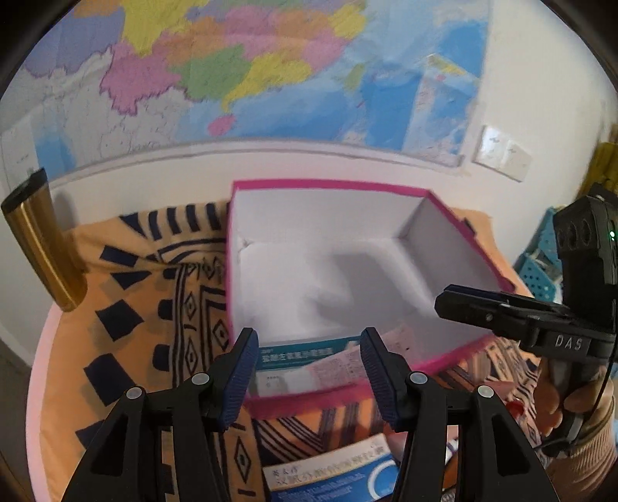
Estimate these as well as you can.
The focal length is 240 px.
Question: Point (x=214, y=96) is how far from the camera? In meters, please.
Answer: 0.217 meters

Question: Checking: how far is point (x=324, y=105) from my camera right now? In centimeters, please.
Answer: 25.7 centimeters

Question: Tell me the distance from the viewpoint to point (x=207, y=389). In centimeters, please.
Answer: 7.0 centimeters

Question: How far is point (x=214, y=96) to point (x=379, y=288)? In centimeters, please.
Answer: 33.4 centimeters

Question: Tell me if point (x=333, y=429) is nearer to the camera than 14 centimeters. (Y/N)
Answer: N

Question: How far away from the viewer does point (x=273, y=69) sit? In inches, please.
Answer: 8.2 inches

